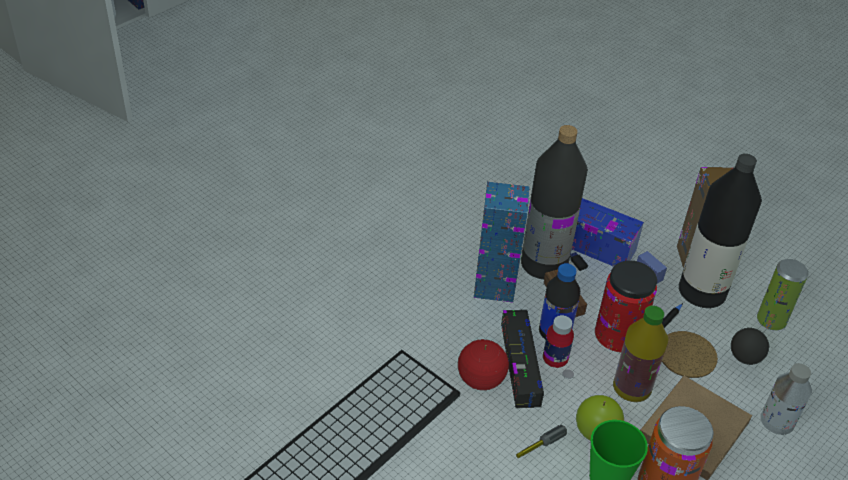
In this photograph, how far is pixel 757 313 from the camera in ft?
6.161

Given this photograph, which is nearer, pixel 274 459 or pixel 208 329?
pixel 274 459

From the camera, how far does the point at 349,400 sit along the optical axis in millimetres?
1690

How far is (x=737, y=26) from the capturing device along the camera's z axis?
2.560 meters

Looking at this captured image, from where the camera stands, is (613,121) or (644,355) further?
(613,121)

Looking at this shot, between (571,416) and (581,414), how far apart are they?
63 millimetres

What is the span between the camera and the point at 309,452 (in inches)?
63.63

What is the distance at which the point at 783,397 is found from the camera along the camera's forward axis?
164.8 centimetres

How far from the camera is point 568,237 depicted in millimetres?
1861

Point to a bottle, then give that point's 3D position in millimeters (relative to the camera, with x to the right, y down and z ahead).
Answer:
(558, 342), at (221, 168, 1735)

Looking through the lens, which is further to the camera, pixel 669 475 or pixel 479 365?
pixel 479 365

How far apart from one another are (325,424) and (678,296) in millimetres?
690

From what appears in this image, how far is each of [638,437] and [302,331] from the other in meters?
0.592

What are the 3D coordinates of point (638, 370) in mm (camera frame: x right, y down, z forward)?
(341, 207, 1679)

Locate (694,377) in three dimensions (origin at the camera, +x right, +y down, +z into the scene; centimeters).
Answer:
(45.4, 23.1, 177.6)

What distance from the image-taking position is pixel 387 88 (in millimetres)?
2315

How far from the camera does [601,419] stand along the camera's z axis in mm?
1629

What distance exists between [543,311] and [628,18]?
1.054 metres
